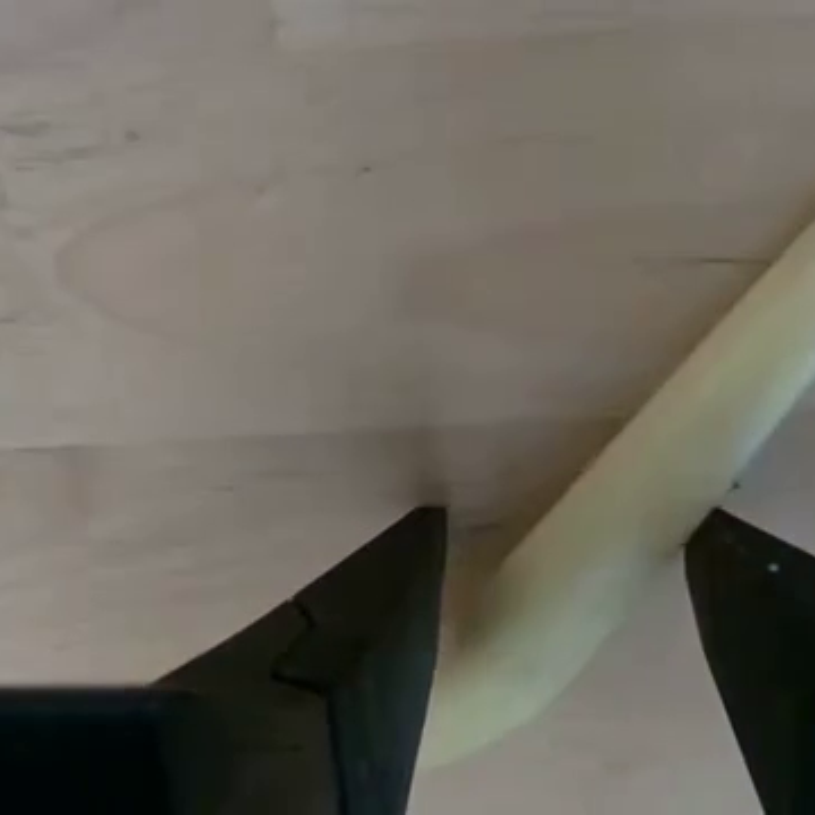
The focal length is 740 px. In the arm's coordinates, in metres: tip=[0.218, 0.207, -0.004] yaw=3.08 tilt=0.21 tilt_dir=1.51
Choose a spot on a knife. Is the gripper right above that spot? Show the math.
Knife: pixel (560, 592)
Where the gripper would land: (561, 539)
Offset right in the picture ≈ -0.001 m
Offset up in the picture ≈ -0.003 m
Picture right, in the arm's axes = (cos(yaw), sin(yaw)) = (cos(3.08), sin(3.08)) = (-0.998, 0.062)
Picture up, in the arm's axes = (-sin(yaw), cos(yaw)) = (-0.062, -0.998)
Move = offset right * picture right + offset up * picture up = -0.001 * (-0.998, 0.062) + (-0.003) * (-0.062, -0.998) = (0.001, 0.003) m
Target = tip + move = (0.218, 0.207) + (0.001, 0.003) = (0.219, 0.210) m
Distance to move = sqrt(0.001^2 + 0.003^2) = 0.003 m
Lined up (within 0.02 m)? 0.003 < 0.02, so yes
